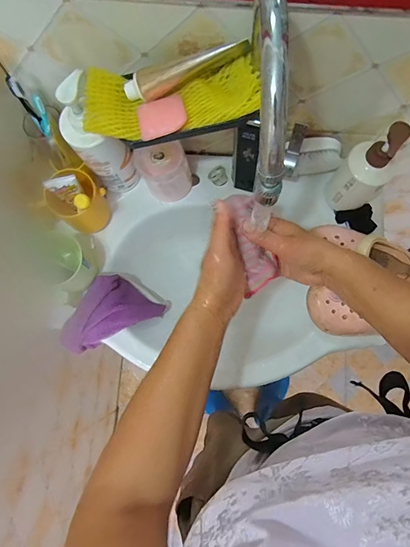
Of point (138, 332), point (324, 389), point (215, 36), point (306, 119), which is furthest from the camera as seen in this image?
point (324, 389)

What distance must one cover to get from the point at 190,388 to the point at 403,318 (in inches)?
9.00

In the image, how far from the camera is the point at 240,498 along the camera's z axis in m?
0.252

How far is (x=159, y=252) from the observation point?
2.400 feet

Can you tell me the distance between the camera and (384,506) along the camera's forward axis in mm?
211

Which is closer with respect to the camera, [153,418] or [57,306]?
[153,418]

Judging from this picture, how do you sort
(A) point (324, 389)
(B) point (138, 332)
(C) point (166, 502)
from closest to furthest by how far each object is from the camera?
(C) point (166, 502)
(B) point (138, 332)
(A) point (324, 389)

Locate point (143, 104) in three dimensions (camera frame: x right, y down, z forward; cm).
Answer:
(-7.7, -21.2, 45.7)

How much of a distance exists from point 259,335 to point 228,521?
452mm

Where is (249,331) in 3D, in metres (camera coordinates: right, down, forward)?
(0.084, 0.109, 0.687)

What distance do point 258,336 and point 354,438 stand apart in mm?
330

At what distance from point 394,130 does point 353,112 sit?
0.306ft

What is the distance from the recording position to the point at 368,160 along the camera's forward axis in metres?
0.541

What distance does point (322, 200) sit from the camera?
0.667m

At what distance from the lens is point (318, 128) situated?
59.5cm

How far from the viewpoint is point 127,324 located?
0.629 m

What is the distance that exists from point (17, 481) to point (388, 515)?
0.626 metres

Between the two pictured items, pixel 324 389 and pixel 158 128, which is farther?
pixel 324 389

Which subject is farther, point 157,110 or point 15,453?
point 15,453

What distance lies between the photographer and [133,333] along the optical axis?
63.5cm

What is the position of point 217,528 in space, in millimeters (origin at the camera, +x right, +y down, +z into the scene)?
(8, 167, 238)

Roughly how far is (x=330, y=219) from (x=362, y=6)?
13.54 inches

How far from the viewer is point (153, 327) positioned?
0.678 m
